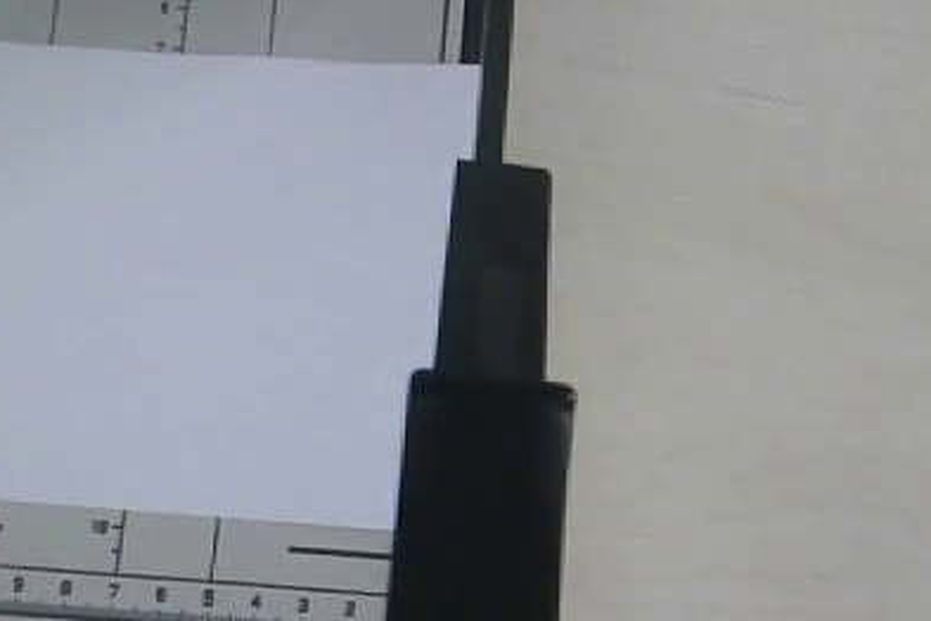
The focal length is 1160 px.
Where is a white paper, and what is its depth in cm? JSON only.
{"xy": [46, 276], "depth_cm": 25.8}
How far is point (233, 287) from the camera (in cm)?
25.7
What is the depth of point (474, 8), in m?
0.266
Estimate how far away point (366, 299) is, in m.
0.256
